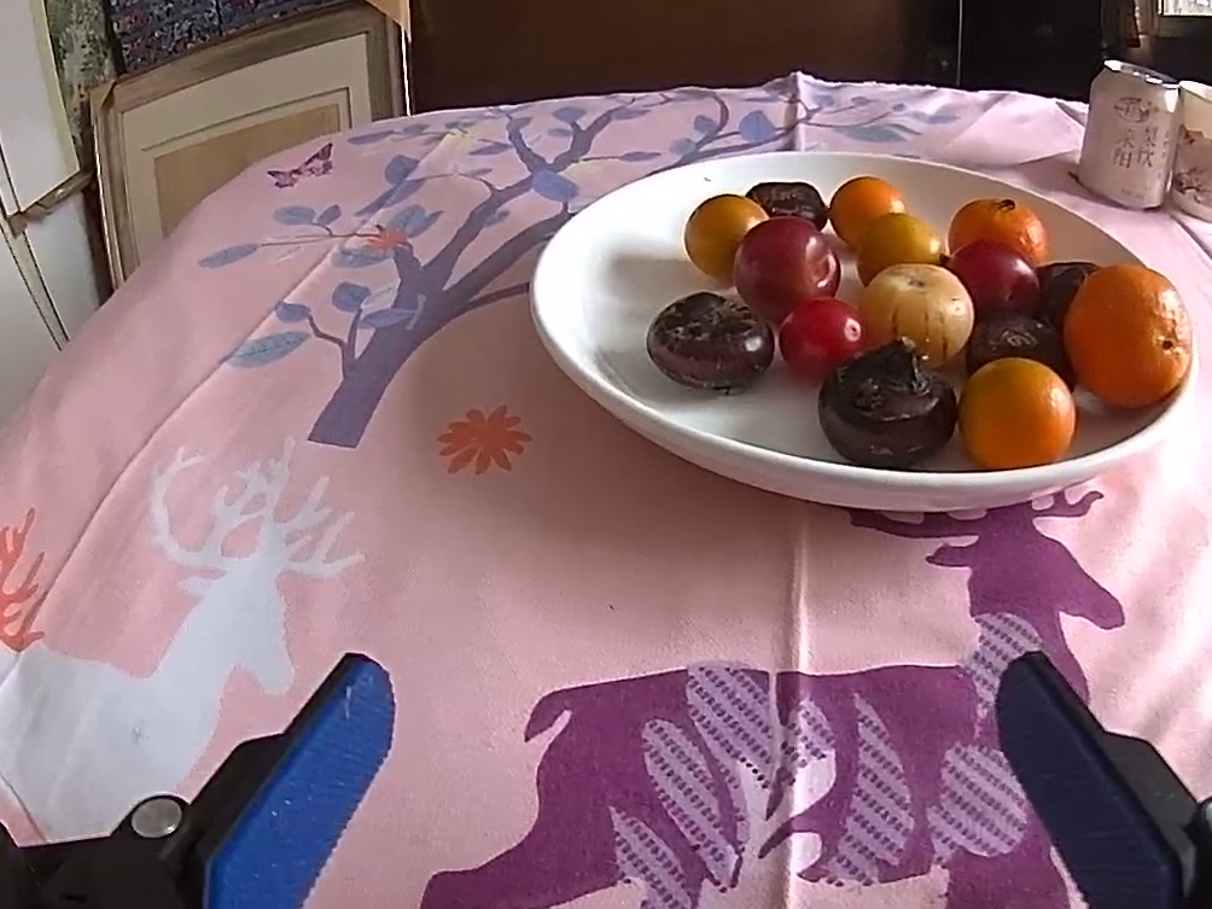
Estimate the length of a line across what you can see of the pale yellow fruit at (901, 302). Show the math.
Real size ~ 4.0 cm
Endpoints: (863, 287), (971, 331)
Apparent size = sqrt((971 - 863)**2 + (331 - 287)**2) = 117 px
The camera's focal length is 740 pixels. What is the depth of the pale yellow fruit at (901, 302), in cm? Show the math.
Depth = focal length * real size / apparent size = 740 * 4.0 / 117 = 25.3 cm
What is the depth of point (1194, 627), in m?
0.179
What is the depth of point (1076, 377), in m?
0.228
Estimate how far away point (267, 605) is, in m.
0.196
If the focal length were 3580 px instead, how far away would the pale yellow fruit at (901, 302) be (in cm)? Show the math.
Depth = focal length * real size / apparent size = 3580 * 4.0 / 117 = 122.4 cm
